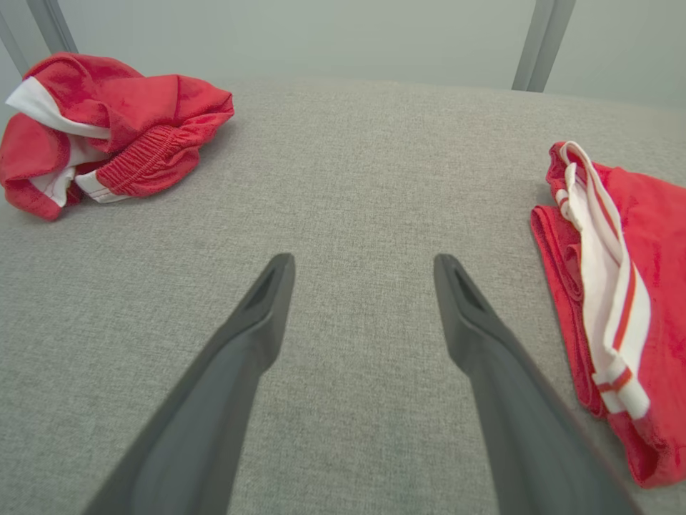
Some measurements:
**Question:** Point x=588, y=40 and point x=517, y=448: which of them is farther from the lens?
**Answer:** Point x=588, y=40 is more distant.

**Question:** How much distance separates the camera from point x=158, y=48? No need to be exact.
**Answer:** Its depth is about 26 in.

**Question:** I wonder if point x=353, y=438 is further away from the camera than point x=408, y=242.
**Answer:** nope

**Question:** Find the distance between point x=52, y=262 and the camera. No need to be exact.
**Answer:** Estimated at 8 in.

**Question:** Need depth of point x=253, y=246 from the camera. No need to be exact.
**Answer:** Estimated at 8 in.

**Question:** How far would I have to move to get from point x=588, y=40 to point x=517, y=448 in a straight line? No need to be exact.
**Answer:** Straight line: 30 in.

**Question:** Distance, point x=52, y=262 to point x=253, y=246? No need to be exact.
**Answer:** The distance is about 5 in.

